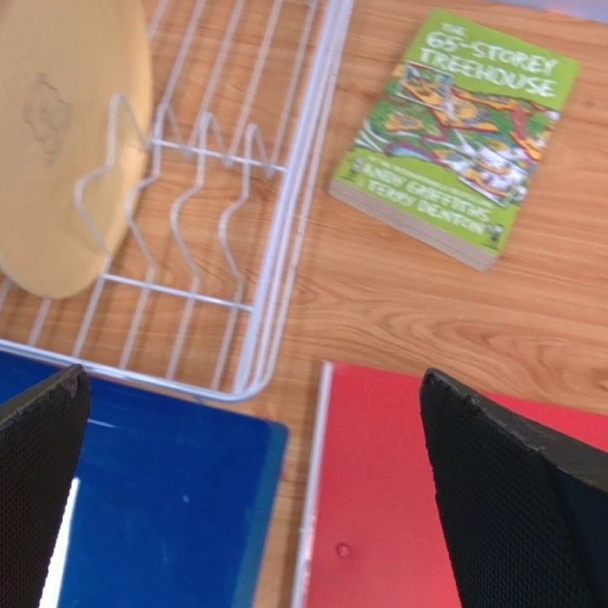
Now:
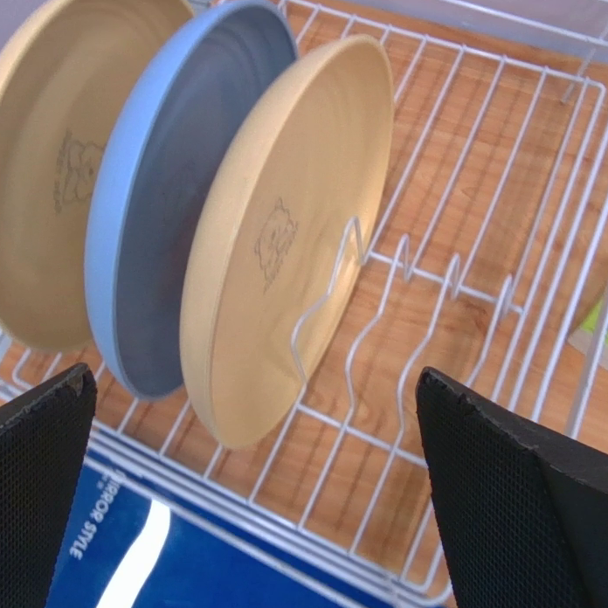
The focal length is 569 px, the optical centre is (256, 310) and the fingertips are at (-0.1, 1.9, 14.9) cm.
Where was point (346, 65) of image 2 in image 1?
out of view
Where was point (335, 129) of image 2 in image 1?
[88, 14]
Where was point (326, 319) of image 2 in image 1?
[123, 202]
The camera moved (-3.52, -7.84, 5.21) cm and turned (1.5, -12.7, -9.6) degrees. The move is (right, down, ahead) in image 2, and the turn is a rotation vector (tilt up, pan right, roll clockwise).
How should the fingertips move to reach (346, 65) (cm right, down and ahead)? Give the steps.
In image 1: out of view, so can't triangulate
Depth ≈ 23.7 cm
Right of the camera = (x - centre x) * depth / focal length = (346 - 256) * 23.7 / 569 = 3.7 cm
Down from the camera = (y - centre y) * depth / focal length = (65 - 310) * 23.7 / 569 = -10.2 cm
Offset = (right, down, depth) - fingertips = (3.7, -10.2, 23.7) - (-0.1, 1.9, 14.9) = (3.8, -12.1, 8.8) cm
Between the fingers? no
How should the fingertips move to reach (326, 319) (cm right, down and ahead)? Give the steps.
In image 1: (123, 202)
Lens distortion: small
With the camera's turn undone = (123, 202) rotated by (-1.5, 12.7, 9.6) degrees = (269, 210)
Parallax in y = 210 - 319 = -109 px
Pixels from centre = 210 - 310 = -100 px
Depth = (focal length * move down - pixels from centre * move ahead) / parallax = (569 * (-7.84) - (-100) * 5.21) / (-109) = (-4460.96 - (-521)) / (-109) = -3939.96 / (-109) = 36.1 cm
Right of the camera = (x - centre x) * depth / focal length = (326 - 256) * 36.1 / 569 = 4.4 cm
Down from the camera = (y - centre y) * depth / focal length = (319 - 310) * 36.1 / 569 = 0.6 cm
Offset = (right, down, depth) - fingertips = (4.4, 0.6, 36.1) - (-0.1, 1.9, 14.9) = (4.5, -1.3, 21.2) cm
Between the fingers? no
